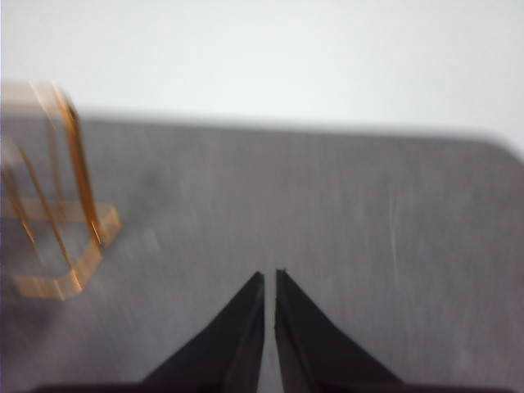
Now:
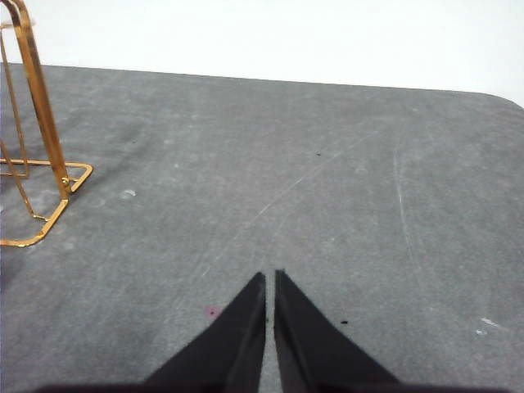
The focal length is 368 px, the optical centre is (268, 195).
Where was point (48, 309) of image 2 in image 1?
[88, 354]
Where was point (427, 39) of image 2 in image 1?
[422, 86]
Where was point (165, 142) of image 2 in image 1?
[183, 189]
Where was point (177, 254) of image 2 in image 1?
[197, 300]
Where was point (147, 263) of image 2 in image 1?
[171, 309]
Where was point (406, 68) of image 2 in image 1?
[403, 112]
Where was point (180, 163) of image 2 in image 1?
[197, 210]
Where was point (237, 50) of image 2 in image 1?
[246, 97]
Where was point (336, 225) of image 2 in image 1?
[339, 271]
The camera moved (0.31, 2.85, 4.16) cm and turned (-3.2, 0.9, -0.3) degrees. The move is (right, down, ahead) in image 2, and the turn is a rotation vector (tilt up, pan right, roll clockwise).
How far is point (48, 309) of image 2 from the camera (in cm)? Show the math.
In image 1: (88, 354)
Lens distortion: small
Corrected for the turn = (88, 354) rotated by (3.2, -0.9, 0.3) degrees = (84, 330)
Shift in x = 84 − 48 = 36 px
Pixels from centre = 84 − 268 = -184 px
Depth = (focal length × move right − pixels from centre × move ahead) / shift = (368 × 0.31 − (-184) × 4.16) / 36 = (114.08 − (-765.44)) / 36 = 879.52 / 36 = 24.4 cm
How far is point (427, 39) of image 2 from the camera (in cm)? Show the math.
In image 1: (422, 86)
Lens distortion: small
Corrected for the turn = (422, 86) rotated by (3.2, -0.9, 0.3) degrees = (419, 65)
Shift in y = 65 − 39 = 26 px
Pixels from centre = 65 − 195 = -130 px
Depth = (focal length × move down − pixels from centre × move ahead) / shift = (368 × 2.85 − (-130) × 4.16) / 26 = (1048.8 − (-540.8)) / 26 = 1589.6 / 26 = 61.1 cm
